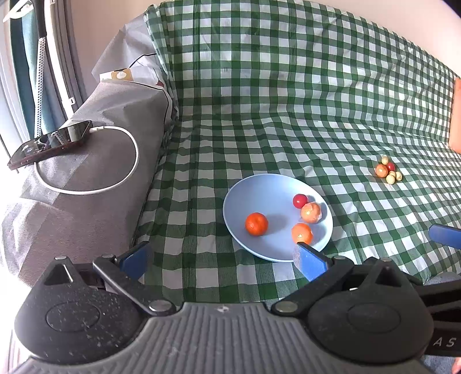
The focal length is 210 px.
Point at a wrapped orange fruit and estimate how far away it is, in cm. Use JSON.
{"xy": [311, 212], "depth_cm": 34.2}
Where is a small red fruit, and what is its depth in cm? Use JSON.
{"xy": [300, 200], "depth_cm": 36.9}
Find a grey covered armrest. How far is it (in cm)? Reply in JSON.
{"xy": [86, 178], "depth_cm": 22.5}
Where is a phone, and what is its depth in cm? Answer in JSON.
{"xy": [48, 142], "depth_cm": 23.3}
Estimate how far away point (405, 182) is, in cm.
44.7
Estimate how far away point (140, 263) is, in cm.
11.3
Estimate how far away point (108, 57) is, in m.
0.498
